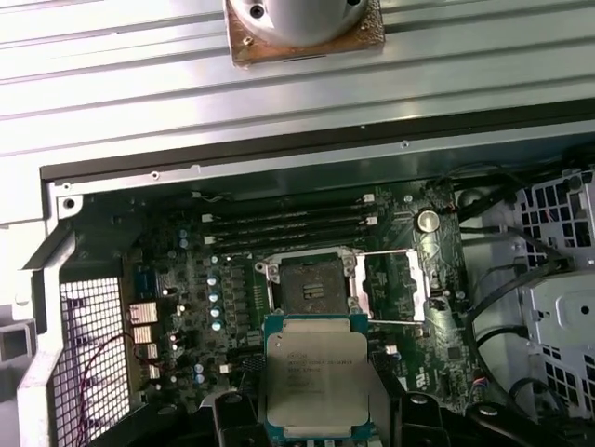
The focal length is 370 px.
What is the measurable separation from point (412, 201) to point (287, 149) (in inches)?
7.34

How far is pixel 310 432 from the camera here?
15.1 centimetres

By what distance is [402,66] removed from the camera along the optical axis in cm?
37.5

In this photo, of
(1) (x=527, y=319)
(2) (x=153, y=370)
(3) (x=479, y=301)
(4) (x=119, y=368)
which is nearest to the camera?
(1) (x=527, y=319)

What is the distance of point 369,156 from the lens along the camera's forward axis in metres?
0.200

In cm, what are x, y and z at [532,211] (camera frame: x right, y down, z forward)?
(21.6, -1.4, 33.3)

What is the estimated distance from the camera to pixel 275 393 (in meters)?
0.153

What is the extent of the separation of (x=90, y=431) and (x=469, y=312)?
0.311 metres

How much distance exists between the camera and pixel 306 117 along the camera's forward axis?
0.373 metres

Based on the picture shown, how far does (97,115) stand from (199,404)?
30.4cm

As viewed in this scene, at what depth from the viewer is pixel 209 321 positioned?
0.342 meters

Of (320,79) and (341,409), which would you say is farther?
(320,79)

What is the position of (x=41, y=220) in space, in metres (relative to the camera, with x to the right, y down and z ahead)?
(-0.141, -0.004, 0.203)

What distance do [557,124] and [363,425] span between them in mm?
184

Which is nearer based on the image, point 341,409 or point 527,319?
point 341,409

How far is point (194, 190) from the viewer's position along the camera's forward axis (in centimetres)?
29.4

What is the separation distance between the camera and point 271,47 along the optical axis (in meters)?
0.369

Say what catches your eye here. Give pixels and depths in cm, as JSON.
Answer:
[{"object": "cpu", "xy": [316, 377], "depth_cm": 15.3}]
